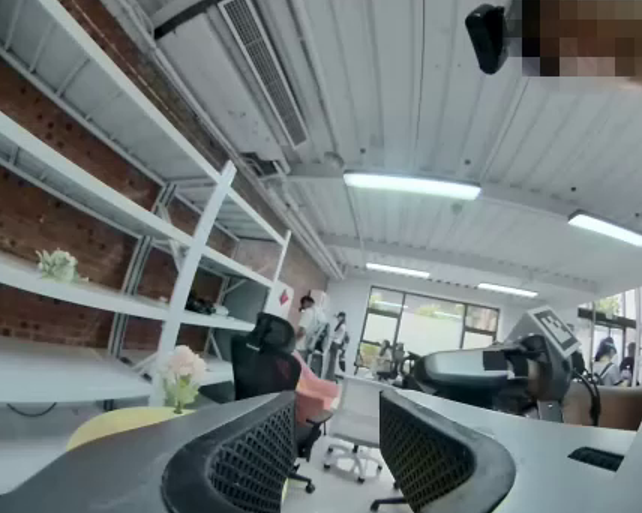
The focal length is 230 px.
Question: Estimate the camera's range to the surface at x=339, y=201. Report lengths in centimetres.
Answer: 313 centimetres

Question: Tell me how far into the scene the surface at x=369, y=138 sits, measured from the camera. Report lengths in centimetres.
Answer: 197 centimetres

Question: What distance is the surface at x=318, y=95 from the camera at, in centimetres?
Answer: 168 centimetres

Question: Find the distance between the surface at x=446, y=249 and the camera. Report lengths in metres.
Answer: 3.55 metres

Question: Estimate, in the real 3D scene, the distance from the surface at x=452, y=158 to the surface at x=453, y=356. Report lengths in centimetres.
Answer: 224 centimetres

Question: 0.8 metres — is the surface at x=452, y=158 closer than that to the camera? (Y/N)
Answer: N

